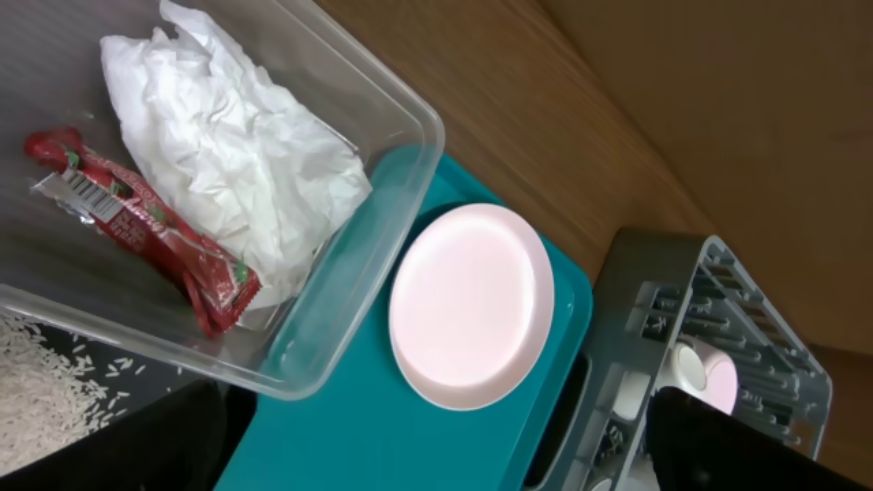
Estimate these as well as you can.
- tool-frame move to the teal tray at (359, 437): Left 2.6 inches, down 9.2 inches, forward 7.5 inches
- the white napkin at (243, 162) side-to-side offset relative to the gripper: Left 4.8 inches
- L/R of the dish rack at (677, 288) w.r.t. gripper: Right
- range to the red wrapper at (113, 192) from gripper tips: 8.7 inches
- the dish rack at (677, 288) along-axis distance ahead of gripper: 12.4 inches
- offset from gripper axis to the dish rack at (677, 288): Right 9.6 inches, down 6.5 inches
